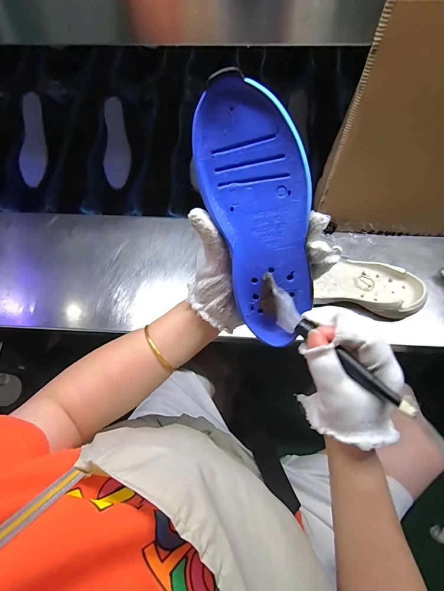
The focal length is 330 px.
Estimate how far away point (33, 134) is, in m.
0.73
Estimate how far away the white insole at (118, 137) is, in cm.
73.8
